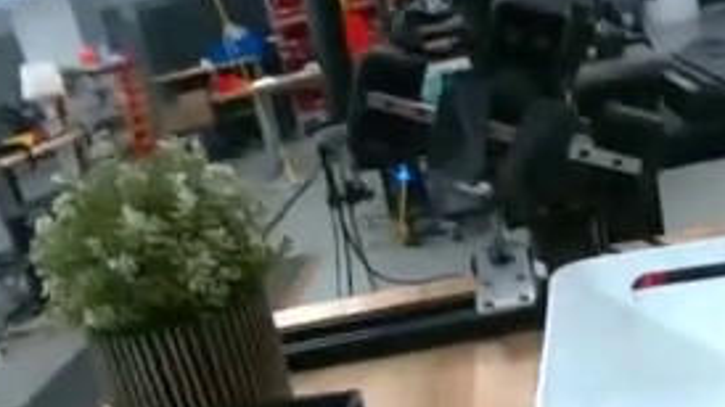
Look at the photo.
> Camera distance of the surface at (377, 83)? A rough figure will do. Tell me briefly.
559 mm or so.
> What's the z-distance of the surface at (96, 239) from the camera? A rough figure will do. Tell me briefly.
574 mm, roughly.
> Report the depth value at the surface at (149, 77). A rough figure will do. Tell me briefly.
Around 5237 mm.
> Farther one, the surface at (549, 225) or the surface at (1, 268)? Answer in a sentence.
That's the surface at (1, 268).
